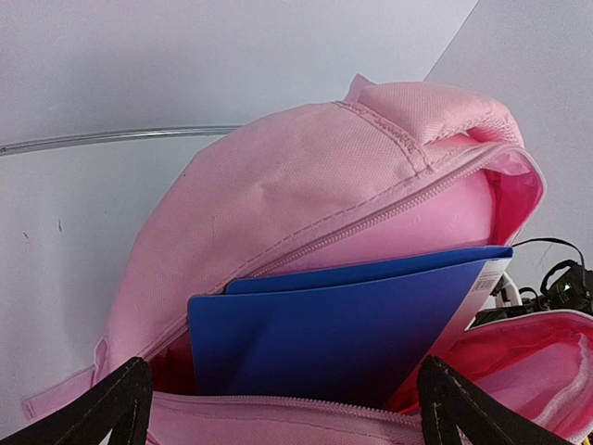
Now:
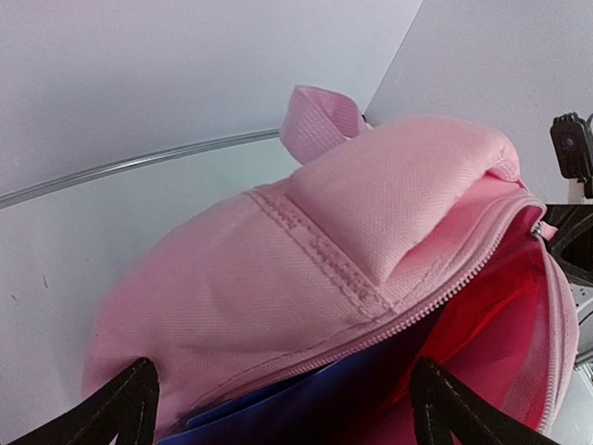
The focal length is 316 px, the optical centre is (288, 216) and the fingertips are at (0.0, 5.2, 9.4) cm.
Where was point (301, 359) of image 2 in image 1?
[350, 220]
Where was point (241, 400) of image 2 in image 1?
[278, 280]
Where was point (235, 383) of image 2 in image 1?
[282, 249]
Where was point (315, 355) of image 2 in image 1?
[362, 217]
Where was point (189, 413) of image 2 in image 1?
[230, 280]
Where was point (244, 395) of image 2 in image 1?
[282, 274]
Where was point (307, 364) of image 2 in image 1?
[351, 228]
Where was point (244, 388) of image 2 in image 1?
[287, 257]
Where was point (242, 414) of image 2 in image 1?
[277, 297]
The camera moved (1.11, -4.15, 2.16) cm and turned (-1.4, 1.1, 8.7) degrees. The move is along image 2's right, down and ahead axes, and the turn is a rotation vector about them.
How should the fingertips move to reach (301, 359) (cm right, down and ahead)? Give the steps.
Same point in image 1: (350, 220)
Lens distortion: small
With the camera's turn undone = (350, 220) rotated by (1.4, -1.1, -8.7) degrees = (343, 203)
Parallax in y = 203 - 359 = -156 px
Pixels from centre = 203 - 216 = -13 px
Depth = (focal length * move down - pixels from centre * move ahead) / parallax = (316 * (-4.15) - (-13) * 2.16) / (-156) = (-1311.4 - (-28.08)) / (-156) = -1283.32 / (-156) = 8.2 cm
Right of the camera: about 0.4 cm
Down from the camera: about 4.0 cm
From the fingertips = (right, down, depth) - fingertips = (0.4, 4.0, 8.2) - (0.0, 5.2, 9.4) = (0.4, -1.2, -1.2) cm
Would closing now pinch that exact spot? maybe
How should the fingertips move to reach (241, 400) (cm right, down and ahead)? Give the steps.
Same point in image 1: (278, 280)
Lens distortion: too large to triangulate
Depth by eye: about 8.9 cm
Right of the camera: about -1.5 cm
Down from the camera: about 5.9 cm
From the fingertips = (right, down, depth) - fingertips = (-1.5, 5.9, 8.9) - (0.0, 5.2, 9.4) = (-1.5, 0.7, -0.5) cm
Would closing now pinch that exact spot? yes
